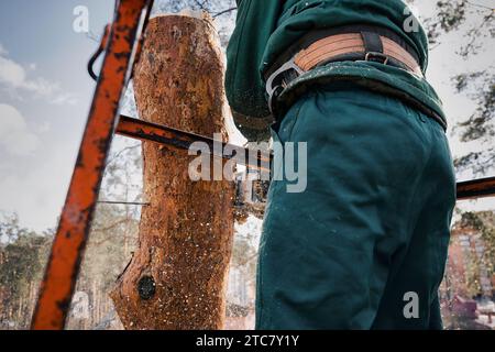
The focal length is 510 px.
> More than 600 mm wide: is that true of the green work trousers? (Y/N)
N
> How far into the scene is the green work trousers, counting from the camera? Give it in mm. Roughly is fine.
935 mm
